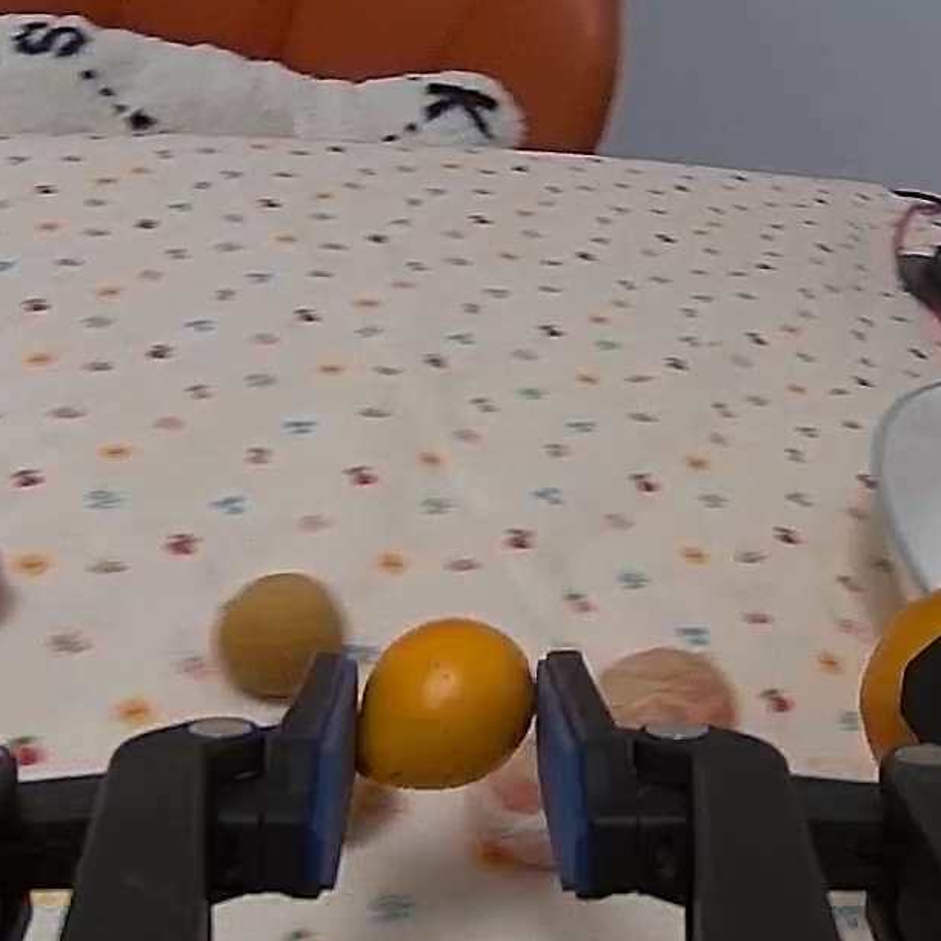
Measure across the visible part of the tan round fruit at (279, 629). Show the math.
True size ≈ 2.9 cm
Endpoints: (228, 681), (325, 585)
Size in pixels = √((325 − 228)² + (681 − 585)²) = 136 px
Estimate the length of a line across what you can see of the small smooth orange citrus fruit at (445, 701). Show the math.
True size ≈ 2.3 cm
Endpoints: (445, 620), (445, 789)
Size in pixels = 789 − 620 = 169 px
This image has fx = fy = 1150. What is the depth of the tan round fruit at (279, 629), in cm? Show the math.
Distance from the camera = focal length × true size ÷ size in pixels = 1150 × 2.9 ÷ 136 = 24.5 cm
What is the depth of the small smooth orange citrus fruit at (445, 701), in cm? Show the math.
Distance from the camera = focal length × true size ÷ size in pixels = 1150 × 2.3 ÷ 169 = 15.7 cm
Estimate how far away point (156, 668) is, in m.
0.238
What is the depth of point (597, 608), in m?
0.286
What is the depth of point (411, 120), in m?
0.708
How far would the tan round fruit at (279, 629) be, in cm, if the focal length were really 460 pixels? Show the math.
Distance from the camera = focal length × true size ÷ size in pixels = 460 × 2.9 ÷ 136 = 9.8 cm
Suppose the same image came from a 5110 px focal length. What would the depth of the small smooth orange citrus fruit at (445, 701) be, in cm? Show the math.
Distance from the camera = focal length × true size ÷ size in pixels = 5110 × 2.3 ÷ 169 = 69.5 cm
